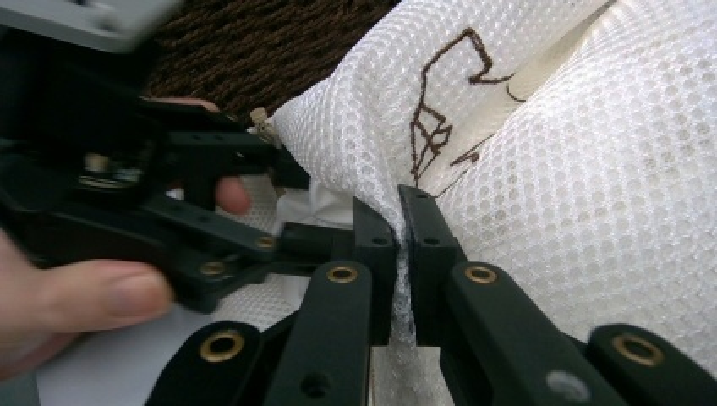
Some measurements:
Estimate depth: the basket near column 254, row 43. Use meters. Depth: 0.225 meters.
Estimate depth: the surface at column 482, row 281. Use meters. Depth: 0.068 meters.
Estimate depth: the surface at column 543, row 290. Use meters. Depth: 0.118 meters.
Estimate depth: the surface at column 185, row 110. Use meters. Depth: 0.164 meters.
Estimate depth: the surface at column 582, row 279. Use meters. Depth: 0.113 meters.
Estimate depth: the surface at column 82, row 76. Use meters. Depth: 0.102 meters.
